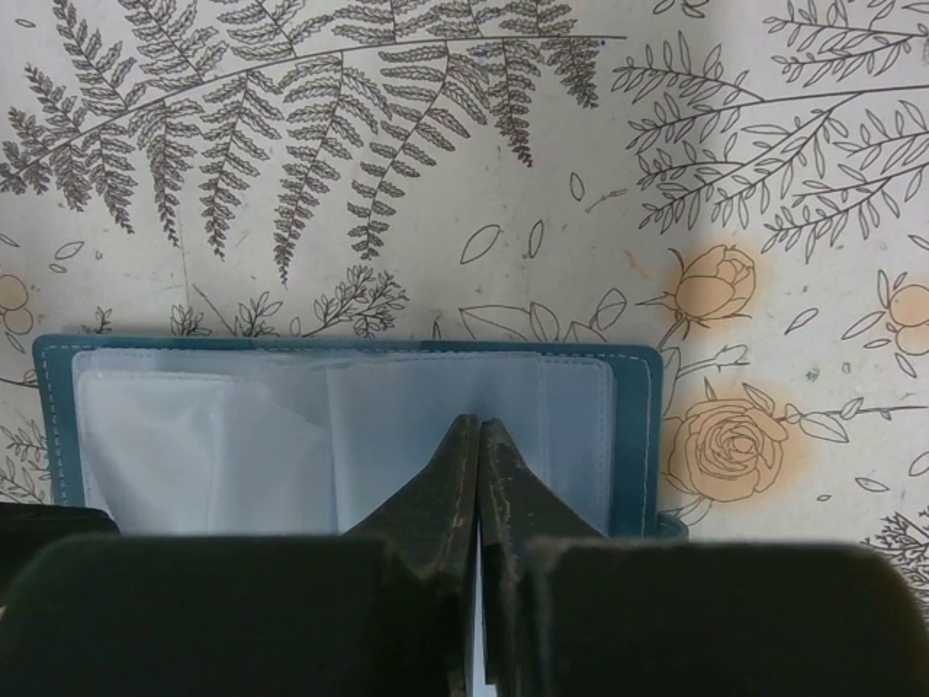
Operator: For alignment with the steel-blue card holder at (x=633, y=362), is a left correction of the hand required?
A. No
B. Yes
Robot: A
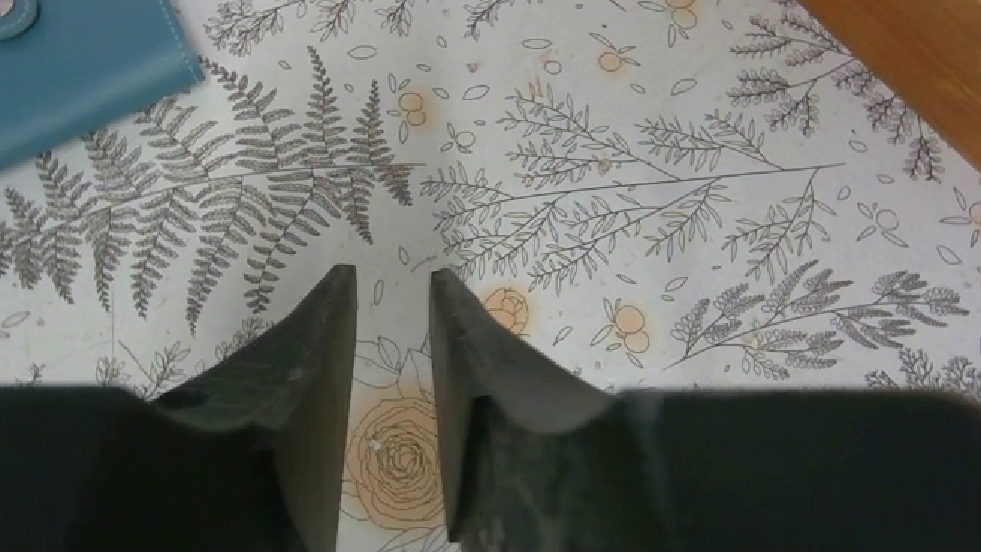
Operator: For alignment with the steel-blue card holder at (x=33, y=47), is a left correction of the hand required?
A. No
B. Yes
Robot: B
